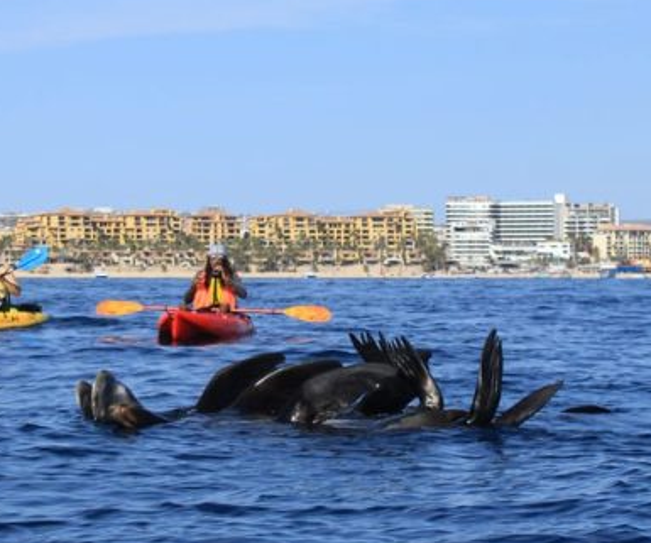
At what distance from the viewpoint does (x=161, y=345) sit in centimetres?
2749

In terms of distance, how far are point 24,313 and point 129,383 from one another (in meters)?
11.8

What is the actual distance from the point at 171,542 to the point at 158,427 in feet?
15.7

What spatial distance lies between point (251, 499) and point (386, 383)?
11.1 ft

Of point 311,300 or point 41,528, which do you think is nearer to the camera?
point 41,528

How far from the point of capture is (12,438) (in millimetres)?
13733

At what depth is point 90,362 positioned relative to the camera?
77.6 feet

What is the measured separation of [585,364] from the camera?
2395 cm

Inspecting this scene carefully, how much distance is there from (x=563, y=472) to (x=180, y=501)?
9.61 ft

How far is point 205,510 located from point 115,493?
33.9 inches

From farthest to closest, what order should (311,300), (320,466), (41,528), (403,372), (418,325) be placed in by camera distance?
(311,300) → (418,325) → (403,372) → (320,466) → (41,528)

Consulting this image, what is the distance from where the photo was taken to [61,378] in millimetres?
20342

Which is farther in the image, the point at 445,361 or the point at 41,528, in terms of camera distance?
the point at 445,361

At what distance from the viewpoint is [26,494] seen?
10.8m

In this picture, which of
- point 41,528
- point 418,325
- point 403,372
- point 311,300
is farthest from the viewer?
point 311,300

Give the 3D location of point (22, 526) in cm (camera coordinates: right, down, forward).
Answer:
(-183, 154, 965)

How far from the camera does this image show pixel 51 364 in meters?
22.9

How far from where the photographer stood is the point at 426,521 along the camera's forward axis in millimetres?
9813

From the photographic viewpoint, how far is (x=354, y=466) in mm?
11681

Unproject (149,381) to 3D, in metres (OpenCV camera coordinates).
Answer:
(-2.22, 1.38, 20.11)

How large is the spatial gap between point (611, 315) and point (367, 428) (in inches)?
1425

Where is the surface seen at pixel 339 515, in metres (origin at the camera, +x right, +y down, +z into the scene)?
(0.08, 1.52, 10.01)

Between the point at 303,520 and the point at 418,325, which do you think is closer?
the point at 303,520
